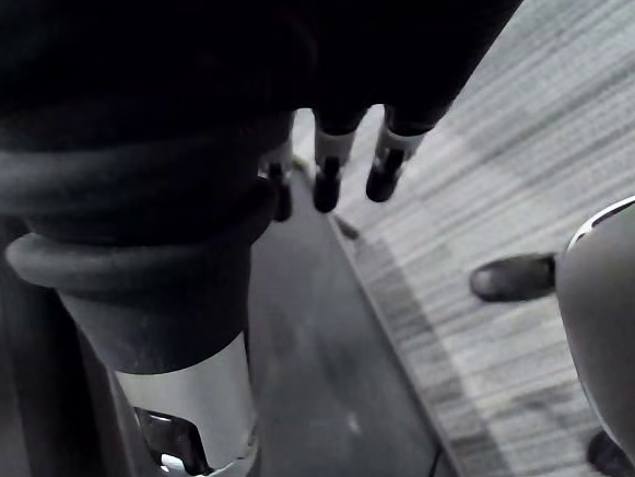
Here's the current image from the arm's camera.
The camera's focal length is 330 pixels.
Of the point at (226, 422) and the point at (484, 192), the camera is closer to the point at (226, 422).
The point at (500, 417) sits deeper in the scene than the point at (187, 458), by 45.7 centimetres.
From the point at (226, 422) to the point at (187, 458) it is 1.3 centimetres.
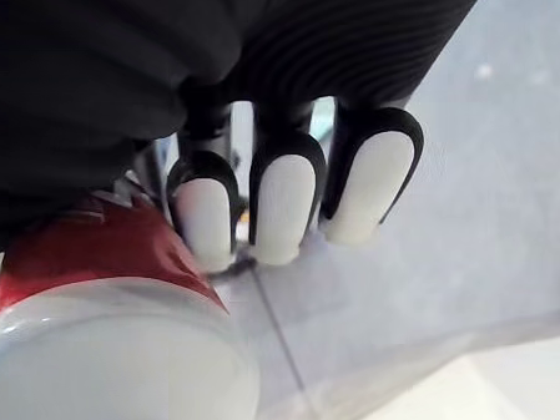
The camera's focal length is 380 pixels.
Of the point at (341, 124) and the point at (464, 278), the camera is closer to the point at (341, 124).
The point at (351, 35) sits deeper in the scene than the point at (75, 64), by 2.6 centimetres.
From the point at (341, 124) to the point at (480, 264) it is 38.0 centimetres.
